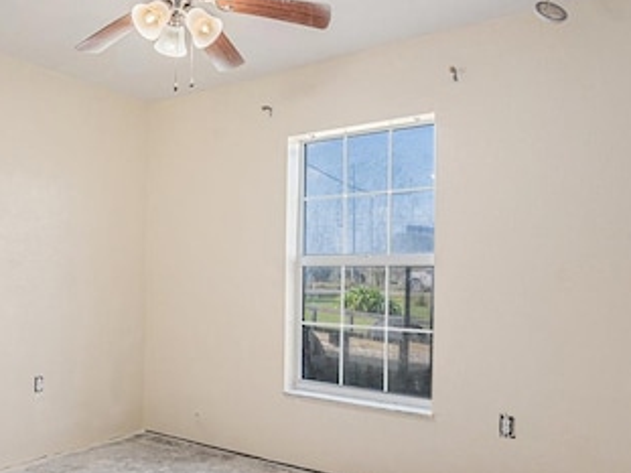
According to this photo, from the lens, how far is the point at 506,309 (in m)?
3.28

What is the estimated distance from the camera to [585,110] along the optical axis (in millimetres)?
3154

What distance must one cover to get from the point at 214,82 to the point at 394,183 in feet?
5.16

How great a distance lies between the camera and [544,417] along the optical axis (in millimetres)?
3122

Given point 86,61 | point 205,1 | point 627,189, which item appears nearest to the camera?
point 205,1

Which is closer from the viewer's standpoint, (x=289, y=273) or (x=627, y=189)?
(x=627, y=189)

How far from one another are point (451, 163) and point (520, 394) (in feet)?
4.40

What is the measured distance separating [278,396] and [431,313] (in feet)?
3.98

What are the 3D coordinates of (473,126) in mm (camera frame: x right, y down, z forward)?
(867, -609, 3433)

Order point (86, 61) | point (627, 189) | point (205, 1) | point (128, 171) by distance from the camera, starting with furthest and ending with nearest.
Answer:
point (128, 171)
point (86, 61)
point (627, 189)
point (205, 1)

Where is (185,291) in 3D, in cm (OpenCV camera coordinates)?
(-105, 44, 443)

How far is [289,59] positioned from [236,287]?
1.63 meters

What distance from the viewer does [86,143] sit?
4.17 metres

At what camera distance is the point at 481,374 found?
330 cm

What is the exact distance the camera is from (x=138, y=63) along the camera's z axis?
3835 mm

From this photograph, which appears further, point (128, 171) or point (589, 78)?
point (128, 171)

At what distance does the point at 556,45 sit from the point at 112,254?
327 centimetres

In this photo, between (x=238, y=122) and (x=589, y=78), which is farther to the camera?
(x=238, y=122)

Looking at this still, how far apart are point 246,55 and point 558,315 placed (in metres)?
2.43

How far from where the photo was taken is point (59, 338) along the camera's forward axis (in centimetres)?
391

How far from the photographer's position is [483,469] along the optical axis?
324 centimetres

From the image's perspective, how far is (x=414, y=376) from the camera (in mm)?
3623

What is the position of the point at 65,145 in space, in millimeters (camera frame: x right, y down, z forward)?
(-1835, -664, 4009)
